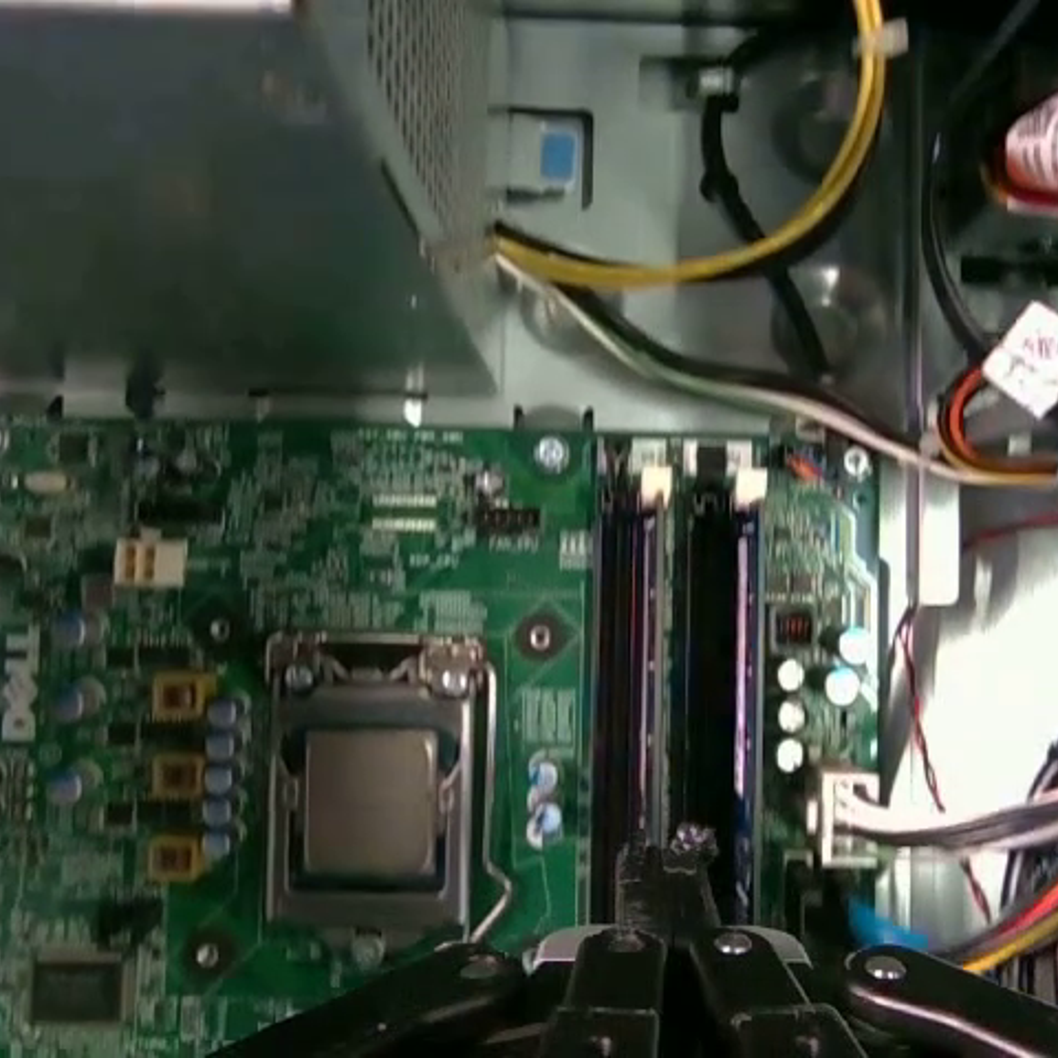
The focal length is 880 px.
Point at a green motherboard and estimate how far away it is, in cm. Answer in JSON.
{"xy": [433, 552], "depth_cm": 20.6}
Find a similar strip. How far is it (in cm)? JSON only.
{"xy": [624, 642], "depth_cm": 20.3}
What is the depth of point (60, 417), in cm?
20.6
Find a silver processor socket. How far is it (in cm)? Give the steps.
Position in the image: (369, 803)
Endpoints: (374, 928), (382, 635)
Apparent span = √((382 - 374)² + (928 - 635)²) = 293 px
Actual span ≈ 6.6 cm
Depth = focal length × actual span / apparent span = 880 × 6.6 / 293 = 19.8 cm
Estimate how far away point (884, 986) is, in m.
0.093
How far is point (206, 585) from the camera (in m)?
0.205
